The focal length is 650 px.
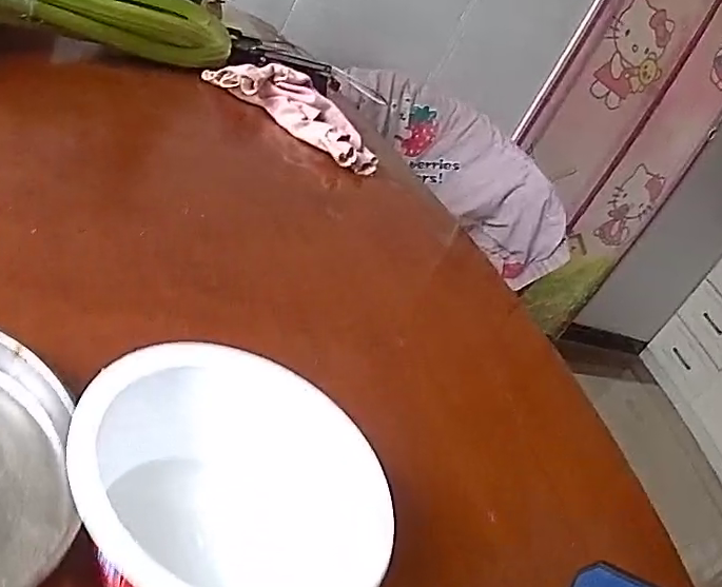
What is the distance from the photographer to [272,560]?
222 millimetres

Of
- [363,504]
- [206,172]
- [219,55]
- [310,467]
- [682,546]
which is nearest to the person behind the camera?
[363,504]

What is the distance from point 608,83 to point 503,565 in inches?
69.97

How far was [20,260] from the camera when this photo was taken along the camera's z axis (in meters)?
0.294

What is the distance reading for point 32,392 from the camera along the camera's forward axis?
0.713ft

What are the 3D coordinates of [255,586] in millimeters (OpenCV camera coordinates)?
(-35, 103, 210)

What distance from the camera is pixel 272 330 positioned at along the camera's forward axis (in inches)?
13.78

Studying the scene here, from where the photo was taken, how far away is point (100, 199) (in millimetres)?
373

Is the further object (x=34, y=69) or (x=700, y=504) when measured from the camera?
(x=700, y=504)

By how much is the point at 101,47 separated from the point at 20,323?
1.515ft

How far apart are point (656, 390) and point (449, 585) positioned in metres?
3.122

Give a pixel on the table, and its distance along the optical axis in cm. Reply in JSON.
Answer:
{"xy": [154, 223], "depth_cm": 37.8}

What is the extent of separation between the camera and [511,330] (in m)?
0.518

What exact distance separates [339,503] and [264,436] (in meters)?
0.041

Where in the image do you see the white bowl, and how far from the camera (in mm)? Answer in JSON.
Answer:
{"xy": [233, 487], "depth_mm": 239}

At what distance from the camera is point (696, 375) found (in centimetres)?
287.0

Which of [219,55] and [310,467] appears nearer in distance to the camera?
[310,467]

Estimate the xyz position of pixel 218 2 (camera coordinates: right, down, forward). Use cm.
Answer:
(-18.5, -45.6, 91.2)

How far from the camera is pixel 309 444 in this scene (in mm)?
230
